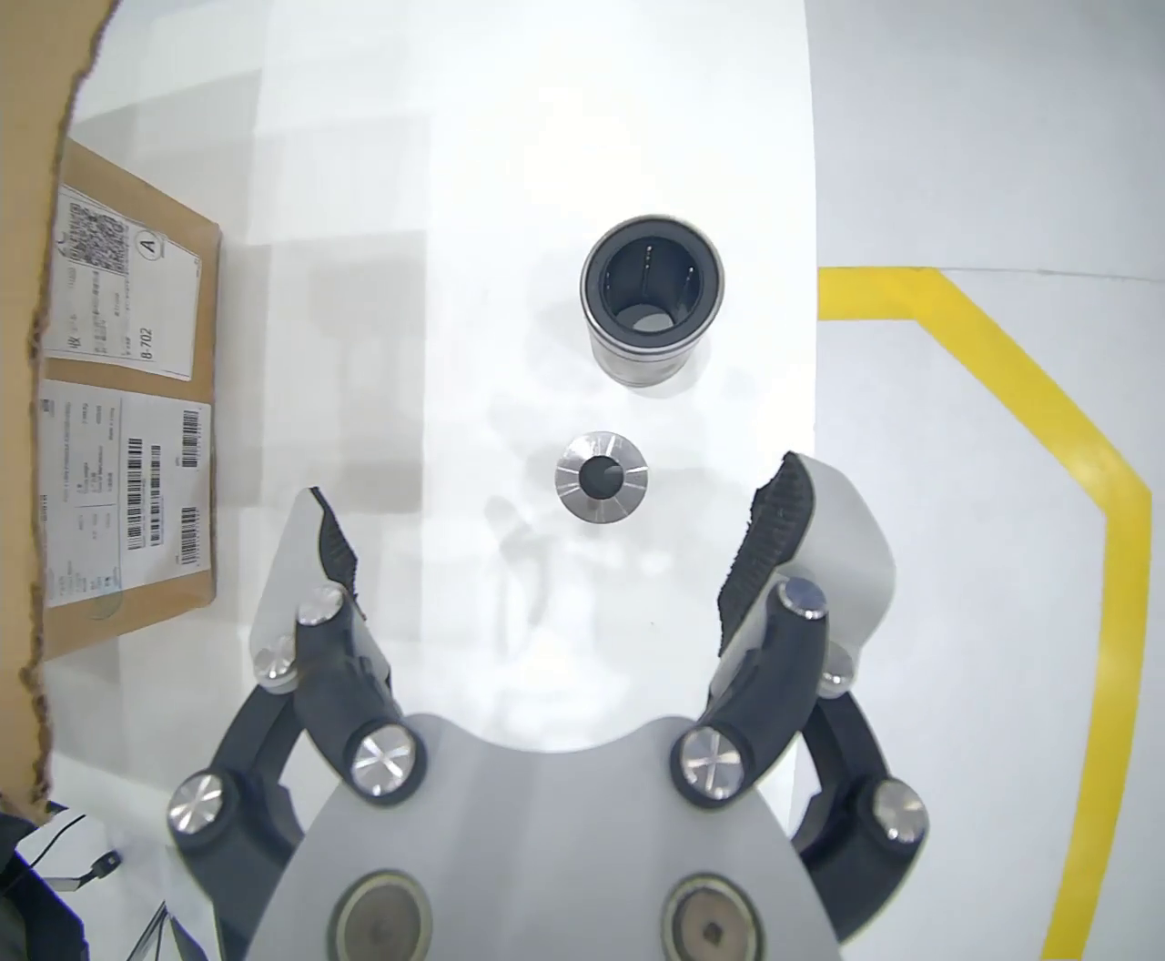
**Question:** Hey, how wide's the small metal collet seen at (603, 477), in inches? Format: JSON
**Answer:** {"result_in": 1.5}

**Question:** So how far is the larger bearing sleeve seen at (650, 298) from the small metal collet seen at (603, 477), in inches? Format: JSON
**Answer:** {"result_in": 3.9}

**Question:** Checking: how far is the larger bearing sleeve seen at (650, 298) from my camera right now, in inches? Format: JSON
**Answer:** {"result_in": 8.4}

